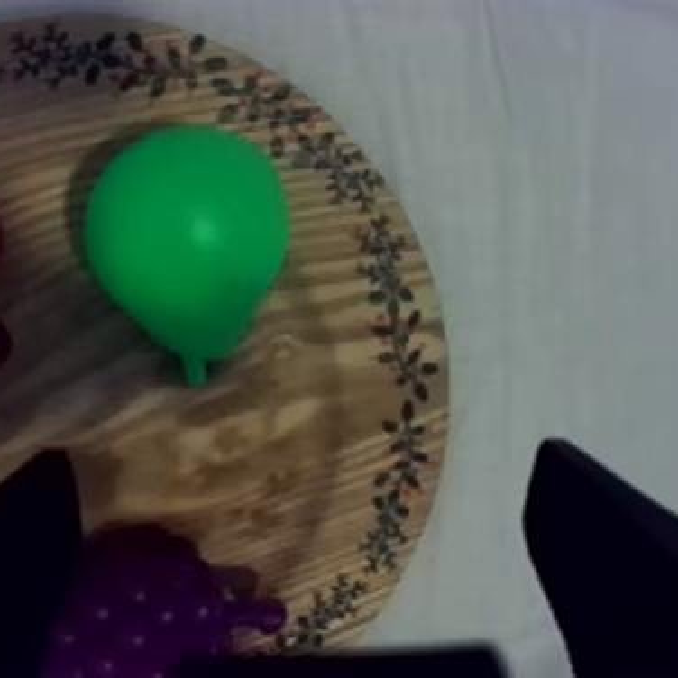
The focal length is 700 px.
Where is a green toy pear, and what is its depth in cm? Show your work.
Pixel: (188, 206)
Opposite edges: (119, 306), (271, 167)
Span in the image = √((271 - 119)² + (306 - 167)²) = 206 px
True span ≈ 6.7 cm
Distance = focal length × true span / span in the image = 700 × 6.7 / 206 = 22.8 cm
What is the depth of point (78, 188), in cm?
24.8
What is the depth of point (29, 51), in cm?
22.6
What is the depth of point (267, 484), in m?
0.30
